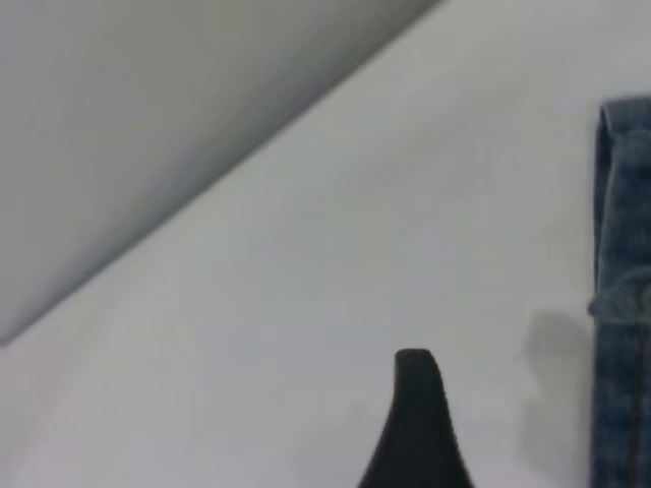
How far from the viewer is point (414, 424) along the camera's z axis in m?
0.096

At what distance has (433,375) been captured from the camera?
11.3cm

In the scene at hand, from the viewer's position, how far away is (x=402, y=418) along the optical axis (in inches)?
3.84

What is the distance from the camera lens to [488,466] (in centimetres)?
18.1

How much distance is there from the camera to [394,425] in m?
0.096

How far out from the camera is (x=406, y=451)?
0.291 feet

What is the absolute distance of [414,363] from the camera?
0.386ft
